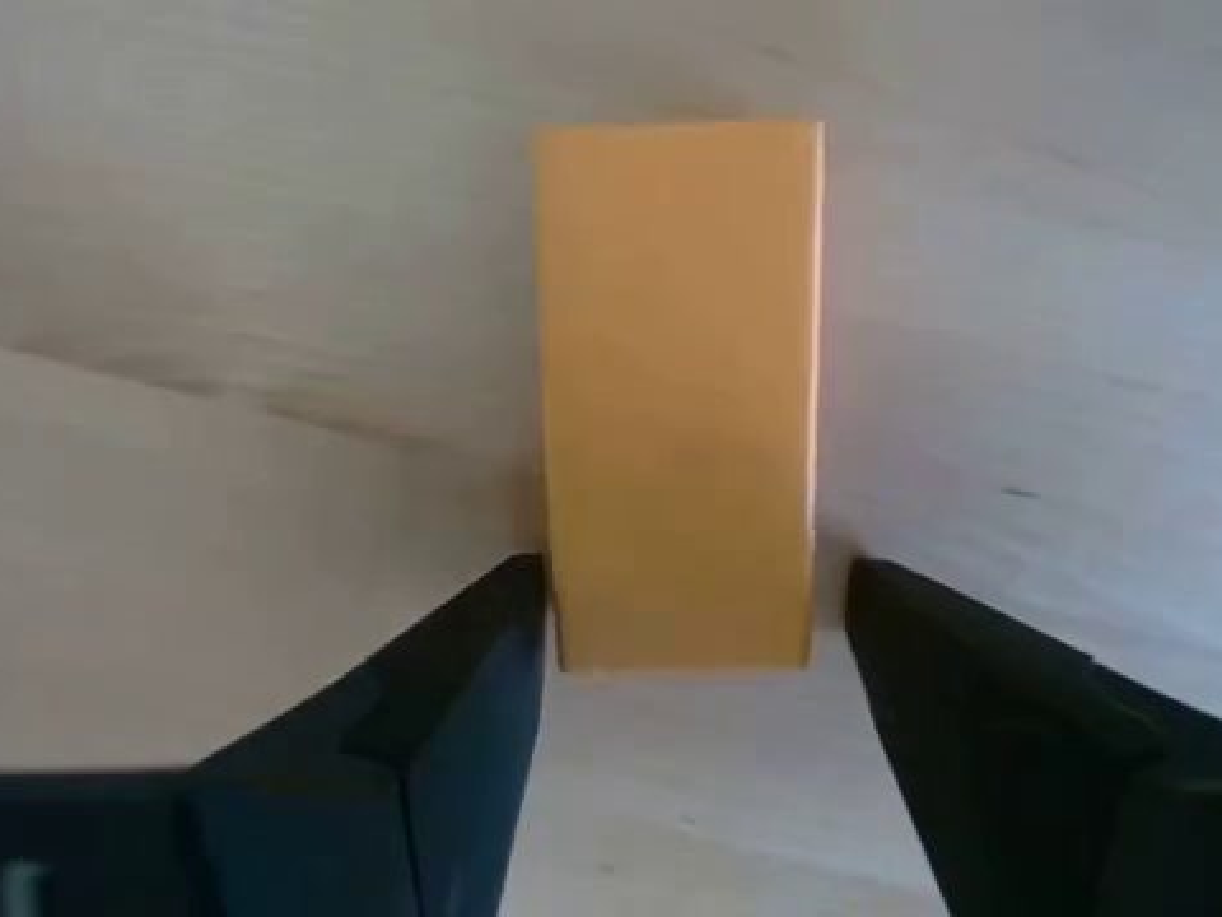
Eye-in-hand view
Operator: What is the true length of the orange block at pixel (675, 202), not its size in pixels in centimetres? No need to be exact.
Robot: 6
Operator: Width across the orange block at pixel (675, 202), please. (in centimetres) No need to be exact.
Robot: 3
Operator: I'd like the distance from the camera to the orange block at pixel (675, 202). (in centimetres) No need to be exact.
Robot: 8
